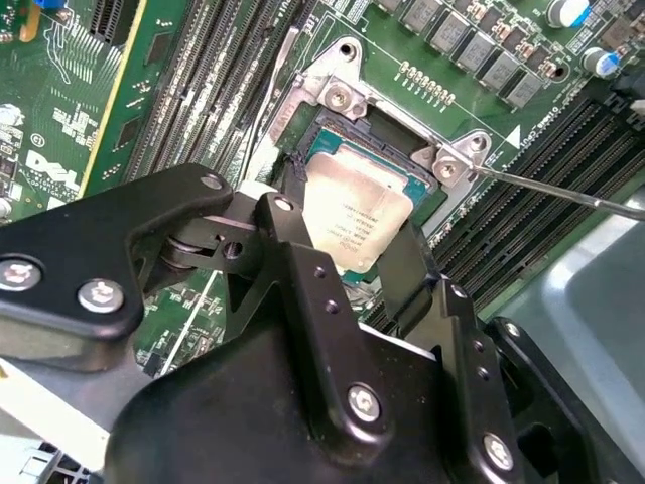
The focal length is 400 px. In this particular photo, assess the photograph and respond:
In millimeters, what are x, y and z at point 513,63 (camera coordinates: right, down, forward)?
(60, -54, 122)

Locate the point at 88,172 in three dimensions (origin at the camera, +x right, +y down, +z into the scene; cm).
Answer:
(-7.1, -2.0, 12.0)

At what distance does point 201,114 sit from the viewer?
0.14 metres

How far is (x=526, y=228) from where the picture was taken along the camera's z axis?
158 millimetres

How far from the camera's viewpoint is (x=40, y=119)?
14.6 cm

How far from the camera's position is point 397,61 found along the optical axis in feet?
0.43

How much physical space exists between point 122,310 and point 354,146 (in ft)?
0.33

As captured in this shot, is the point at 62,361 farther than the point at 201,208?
No

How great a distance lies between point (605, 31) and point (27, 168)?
0.21m

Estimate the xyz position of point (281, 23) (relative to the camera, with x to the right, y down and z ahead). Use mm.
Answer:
(-12, -68, 125)

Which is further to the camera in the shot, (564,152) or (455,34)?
(564,152)

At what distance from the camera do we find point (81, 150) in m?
0.15

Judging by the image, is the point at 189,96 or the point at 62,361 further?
the point at 189,96

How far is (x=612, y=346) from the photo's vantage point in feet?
0.44

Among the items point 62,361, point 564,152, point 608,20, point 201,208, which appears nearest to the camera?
point 62,361

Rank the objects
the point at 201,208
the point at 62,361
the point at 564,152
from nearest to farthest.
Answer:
the point at 62,361
the point at 201,208
the point at 564,152

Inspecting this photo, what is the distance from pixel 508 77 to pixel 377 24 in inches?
1.77

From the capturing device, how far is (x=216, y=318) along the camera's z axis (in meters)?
0.20

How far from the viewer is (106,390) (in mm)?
62

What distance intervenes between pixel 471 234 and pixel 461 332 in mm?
72

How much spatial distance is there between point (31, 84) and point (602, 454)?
0.20 m

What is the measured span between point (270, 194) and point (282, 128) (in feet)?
0.12

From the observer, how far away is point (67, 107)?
0.14 m
